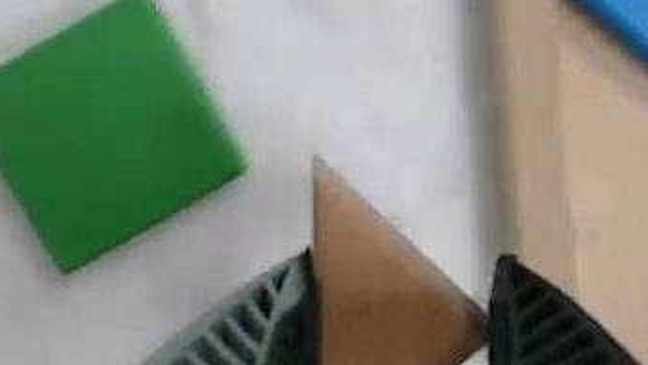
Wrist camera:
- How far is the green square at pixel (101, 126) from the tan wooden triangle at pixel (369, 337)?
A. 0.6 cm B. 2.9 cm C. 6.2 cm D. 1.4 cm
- C. 6.2 cm
